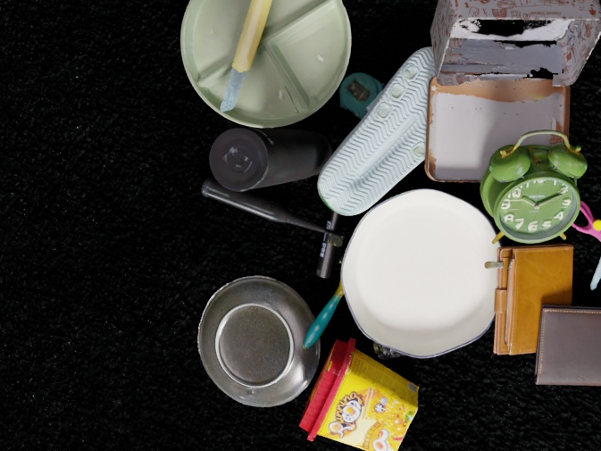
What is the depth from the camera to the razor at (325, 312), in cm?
108.0
